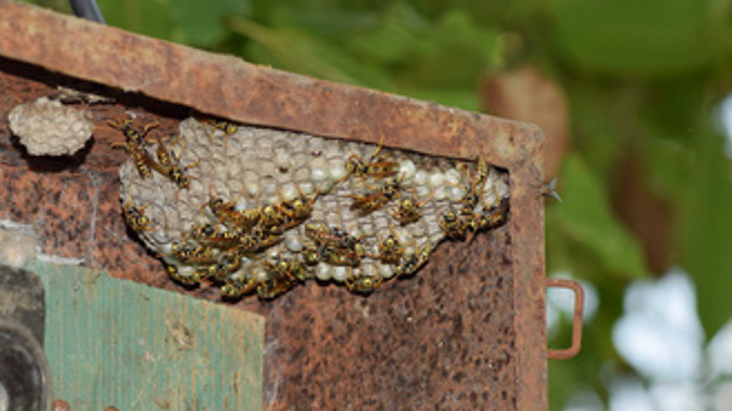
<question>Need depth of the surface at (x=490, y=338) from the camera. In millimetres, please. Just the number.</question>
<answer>533</answer>
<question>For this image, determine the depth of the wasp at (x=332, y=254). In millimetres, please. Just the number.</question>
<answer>561</answer>
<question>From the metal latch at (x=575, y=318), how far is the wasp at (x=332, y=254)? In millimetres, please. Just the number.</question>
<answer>66</answer>
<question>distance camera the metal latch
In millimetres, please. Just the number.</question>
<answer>561</answer>
